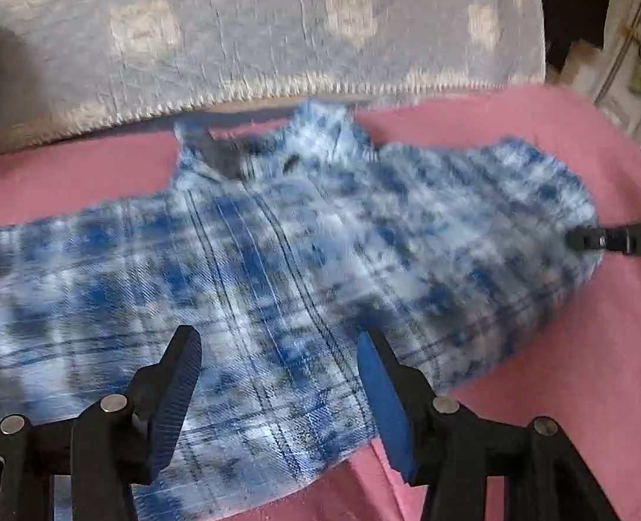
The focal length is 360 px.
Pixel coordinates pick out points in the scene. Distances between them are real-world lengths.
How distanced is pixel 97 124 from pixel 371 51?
38.0 cm

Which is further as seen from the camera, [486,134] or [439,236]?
[486,134]

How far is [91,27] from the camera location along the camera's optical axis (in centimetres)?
28.6

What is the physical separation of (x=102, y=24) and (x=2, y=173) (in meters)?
0.21

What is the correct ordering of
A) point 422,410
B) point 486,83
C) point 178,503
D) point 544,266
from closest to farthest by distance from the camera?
1. point 422,410
2. point 178,503
3. point 544,266
4. point 486,83

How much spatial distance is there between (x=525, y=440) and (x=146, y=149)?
354mm

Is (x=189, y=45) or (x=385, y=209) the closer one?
(x=385, y=209)

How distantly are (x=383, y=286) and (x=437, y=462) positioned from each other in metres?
0.15

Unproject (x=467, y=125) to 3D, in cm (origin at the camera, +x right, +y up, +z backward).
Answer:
(20.6, 18.0, -44.4)

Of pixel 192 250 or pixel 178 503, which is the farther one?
pixel 192 250

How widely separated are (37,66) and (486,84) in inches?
28.21

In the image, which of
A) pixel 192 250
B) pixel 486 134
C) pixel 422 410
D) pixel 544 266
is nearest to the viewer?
pixel 422 410

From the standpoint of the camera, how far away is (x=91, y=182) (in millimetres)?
254

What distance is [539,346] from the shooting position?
222 millimetres

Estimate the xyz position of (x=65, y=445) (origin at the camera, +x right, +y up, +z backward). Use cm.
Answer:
(-5.7, -4.4, -6.0)

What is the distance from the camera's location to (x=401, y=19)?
459 mm

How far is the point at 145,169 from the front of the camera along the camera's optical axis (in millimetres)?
285

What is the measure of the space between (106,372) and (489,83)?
2.376ft

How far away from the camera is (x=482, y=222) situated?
0.27 meters

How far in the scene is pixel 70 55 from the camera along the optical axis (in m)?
0.29

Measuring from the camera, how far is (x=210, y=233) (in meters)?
0.22

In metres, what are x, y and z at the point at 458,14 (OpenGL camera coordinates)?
(0.259, 0.421, -0.496)

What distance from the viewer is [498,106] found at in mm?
491
